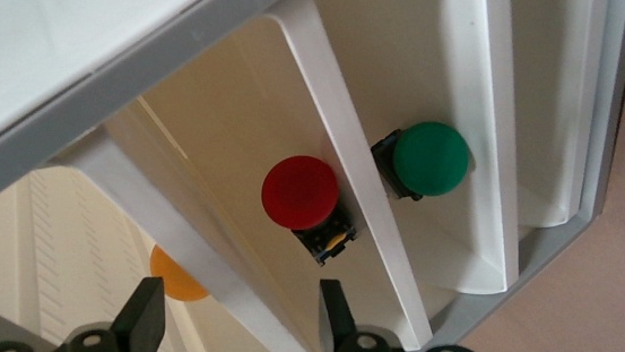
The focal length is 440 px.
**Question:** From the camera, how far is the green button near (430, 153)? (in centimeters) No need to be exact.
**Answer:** 23

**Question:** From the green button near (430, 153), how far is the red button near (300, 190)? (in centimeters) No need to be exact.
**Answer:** 7

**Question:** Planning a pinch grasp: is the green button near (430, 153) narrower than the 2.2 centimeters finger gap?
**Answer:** nope

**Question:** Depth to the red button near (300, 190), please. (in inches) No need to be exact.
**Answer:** 9

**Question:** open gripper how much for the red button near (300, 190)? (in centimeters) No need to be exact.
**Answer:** 4

